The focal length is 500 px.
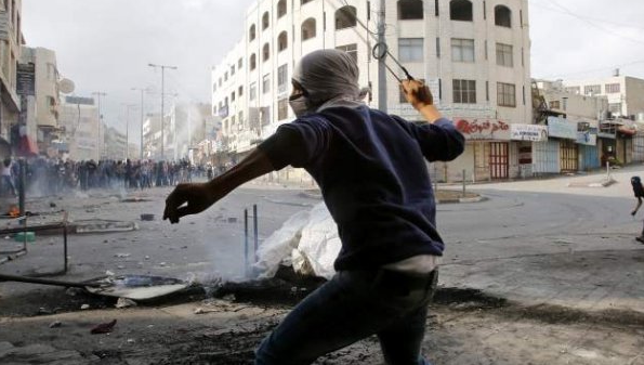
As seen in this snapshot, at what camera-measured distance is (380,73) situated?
60.1 feet

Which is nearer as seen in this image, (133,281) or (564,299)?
(564,299)

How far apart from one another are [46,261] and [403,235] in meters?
7.17

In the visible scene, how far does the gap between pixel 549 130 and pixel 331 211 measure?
3806cm

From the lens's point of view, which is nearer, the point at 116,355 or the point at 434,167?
the point at 116,355

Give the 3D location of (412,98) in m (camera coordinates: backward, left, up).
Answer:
(-2.40, -0.44, 0.41)

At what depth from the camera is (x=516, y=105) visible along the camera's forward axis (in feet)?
116

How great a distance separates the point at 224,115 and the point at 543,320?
59111 mm

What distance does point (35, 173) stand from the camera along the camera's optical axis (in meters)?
29.0

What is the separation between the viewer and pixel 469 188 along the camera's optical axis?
1035 inches

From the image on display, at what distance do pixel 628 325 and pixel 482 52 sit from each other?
3332 cm

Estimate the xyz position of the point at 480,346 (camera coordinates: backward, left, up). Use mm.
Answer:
(-3314, -1068, -1100)

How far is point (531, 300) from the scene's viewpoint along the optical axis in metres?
4.55

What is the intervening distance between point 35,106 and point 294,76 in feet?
170

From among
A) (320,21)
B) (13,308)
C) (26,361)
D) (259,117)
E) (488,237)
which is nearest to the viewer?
(26,361)

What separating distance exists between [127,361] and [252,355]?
2.54 ft

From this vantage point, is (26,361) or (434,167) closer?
(26,361)

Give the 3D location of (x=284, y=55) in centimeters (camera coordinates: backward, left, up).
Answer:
(-4113, 300, 1027)

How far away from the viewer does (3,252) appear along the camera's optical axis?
7.52 meters

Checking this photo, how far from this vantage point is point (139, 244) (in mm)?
8868

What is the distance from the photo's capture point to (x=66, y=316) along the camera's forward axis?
14.4 ft

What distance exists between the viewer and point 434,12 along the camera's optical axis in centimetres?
3376

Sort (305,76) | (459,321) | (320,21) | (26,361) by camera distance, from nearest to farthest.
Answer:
(305,76)
(26,361)
(459,321)
(320,21)
